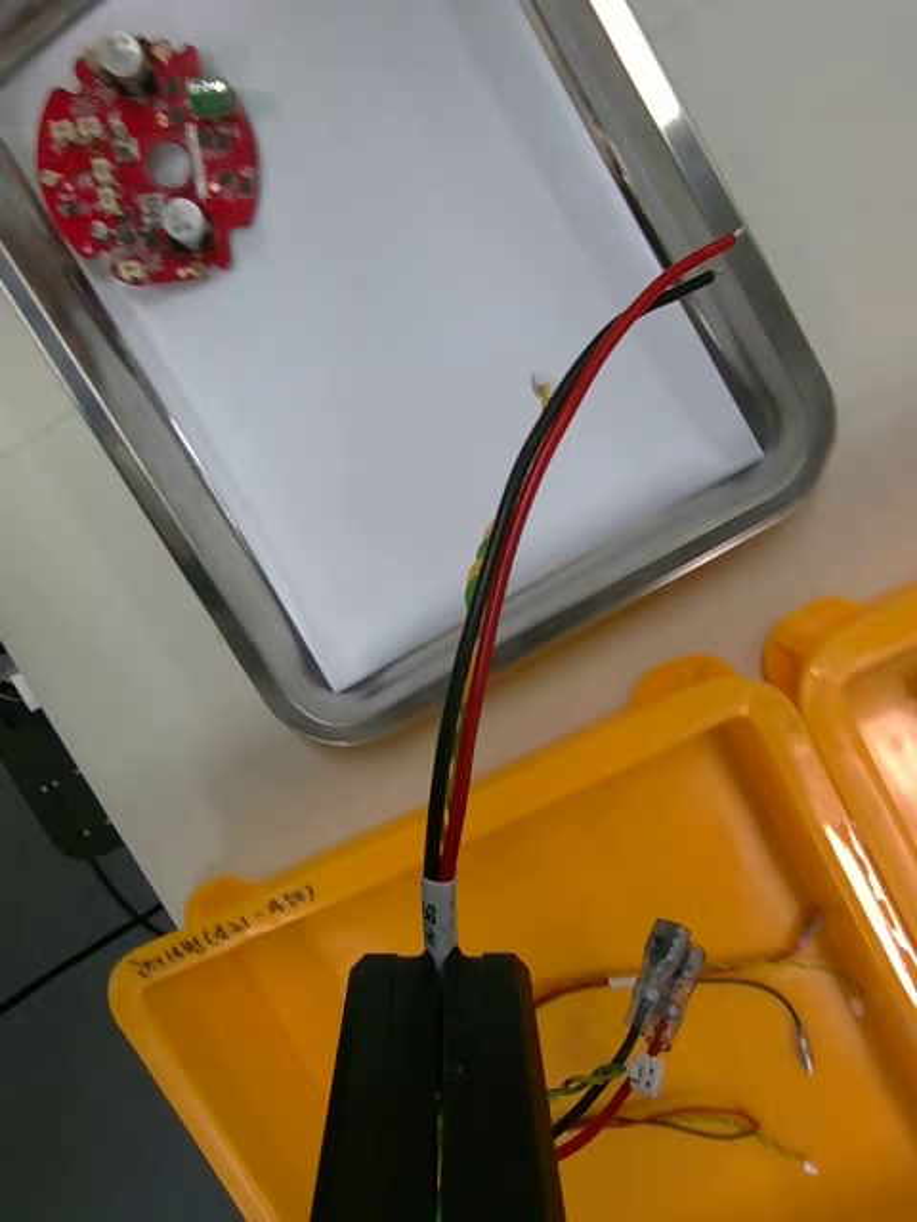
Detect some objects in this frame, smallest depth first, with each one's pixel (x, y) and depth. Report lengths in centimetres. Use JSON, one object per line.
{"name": "yellow plastic tray", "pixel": [849, 669], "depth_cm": 26.0}
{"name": "metal tray", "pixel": [648, 144], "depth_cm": 28.1}
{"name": "red circuit board", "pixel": [98, 142], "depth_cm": 30.4}
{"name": "white paper sheet", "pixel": [438, 228], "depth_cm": 30.9}
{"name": "yellow plastic tray", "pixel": [709, 804], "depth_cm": 34.1}

